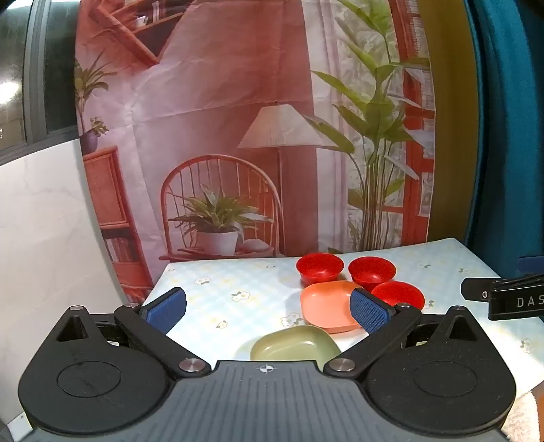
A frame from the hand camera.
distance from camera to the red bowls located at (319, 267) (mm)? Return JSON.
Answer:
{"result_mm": 638}
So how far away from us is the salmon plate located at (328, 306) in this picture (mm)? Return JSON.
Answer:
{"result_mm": 521}
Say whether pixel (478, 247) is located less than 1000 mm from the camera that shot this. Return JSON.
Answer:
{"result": true}
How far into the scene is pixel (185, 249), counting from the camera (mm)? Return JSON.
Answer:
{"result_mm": 873}
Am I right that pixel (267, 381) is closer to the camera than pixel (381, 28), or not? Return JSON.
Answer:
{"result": true}
